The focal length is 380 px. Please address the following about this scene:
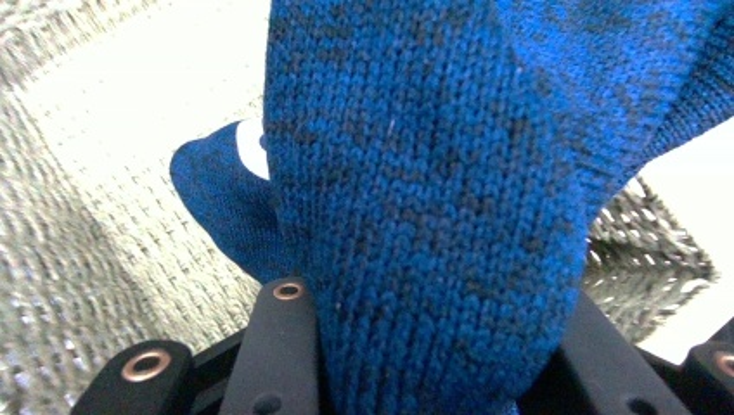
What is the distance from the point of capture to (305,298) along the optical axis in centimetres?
7.8

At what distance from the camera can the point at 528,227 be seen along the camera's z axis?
59mm

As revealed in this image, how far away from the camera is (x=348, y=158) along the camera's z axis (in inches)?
2.56

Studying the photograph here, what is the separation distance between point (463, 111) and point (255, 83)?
25.1 cm

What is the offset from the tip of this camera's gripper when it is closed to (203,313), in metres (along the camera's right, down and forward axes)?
(-0.121, 0.065, 0.141)

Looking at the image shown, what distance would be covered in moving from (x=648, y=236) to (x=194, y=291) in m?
0.267

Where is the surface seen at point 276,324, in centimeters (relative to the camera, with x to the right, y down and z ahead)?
(-1.7, 2.2, 7.0)

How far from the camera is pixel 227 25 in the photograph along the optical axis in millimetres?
285

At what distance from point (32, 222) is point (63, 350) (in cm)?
8.1

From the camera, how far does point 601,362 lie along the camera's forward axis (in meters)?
0.058

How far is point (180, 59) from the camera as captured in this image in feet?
0.919

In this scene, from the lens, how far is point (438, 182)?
0.202 feet

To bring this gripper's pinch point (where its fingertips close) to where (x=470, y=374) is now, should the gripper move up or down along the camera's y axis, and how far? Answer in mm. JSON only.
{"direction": "down", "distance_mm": 19}

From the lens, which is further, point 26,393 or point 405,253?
point 26,393

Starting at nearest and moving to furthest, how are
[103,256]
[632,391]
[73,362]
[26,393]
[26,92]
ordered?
[632,391], [26,393], [73,362], [103,256], [26,92]

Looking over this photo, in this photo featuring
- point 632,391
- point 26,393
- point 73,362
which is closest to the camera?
point 632,391

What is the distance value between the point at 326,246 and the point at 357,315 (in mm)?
13

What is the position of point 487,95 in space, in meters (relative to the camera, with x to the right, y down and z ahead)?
(0.019, -0.018, 0.060)

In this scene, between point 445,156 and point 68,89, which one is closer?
point 445,156

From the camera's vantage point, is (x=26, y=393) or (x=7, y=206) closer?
(x=26, y=393)

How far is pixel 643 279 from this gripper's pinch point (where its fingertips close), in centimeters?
15.7

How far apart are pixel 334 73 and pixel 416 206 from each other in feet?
0.090

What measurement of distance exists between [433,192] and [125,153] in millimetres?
280

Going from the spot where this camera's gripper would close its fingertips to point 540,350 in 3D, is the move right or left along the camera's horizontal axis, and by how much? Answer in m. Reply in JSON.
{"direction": "right", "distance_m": 0.018}

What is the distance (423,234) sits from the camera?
6.1 centimetres

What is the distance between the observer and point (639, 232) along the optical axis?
0.180 m

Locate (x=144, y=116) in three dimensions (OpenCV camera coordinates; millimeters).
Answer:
(-163, -67, 273)
